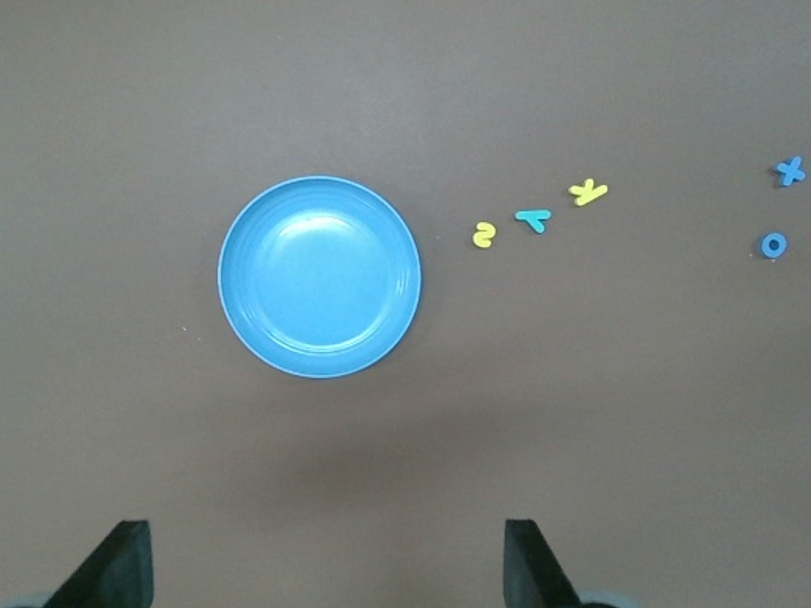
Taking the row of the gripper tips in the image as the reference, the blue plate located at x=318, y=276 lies above it.
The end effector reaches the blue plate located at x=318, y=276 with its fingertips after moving 3.9cm to the left, 5.4cm up and 44.2cm forward.
